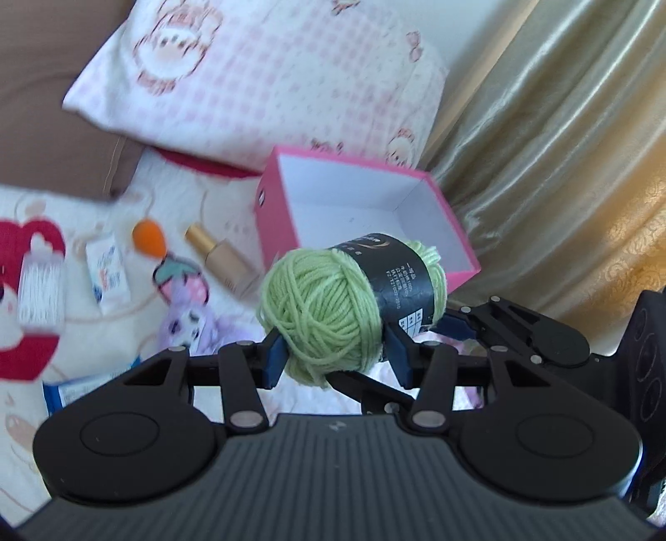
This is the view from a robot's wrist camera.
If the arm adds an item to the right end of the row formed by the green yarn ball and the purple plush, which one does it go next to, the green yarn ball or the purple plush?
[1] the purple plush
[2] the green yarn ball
2
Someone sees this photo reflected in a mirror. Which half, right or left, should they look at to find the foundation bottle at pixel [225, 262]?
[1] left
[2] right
2
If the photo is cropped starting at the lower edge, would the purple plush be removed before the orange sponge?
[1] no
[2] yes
2
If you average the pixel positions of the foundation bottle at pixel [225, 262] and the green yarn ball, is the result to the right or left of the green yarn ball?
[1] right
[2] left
2
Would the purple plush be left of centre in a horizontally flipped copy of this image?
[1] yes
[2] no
2
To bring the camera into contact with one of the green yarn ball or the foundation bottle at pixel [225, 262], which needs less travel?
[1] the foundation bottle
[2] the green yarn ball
2
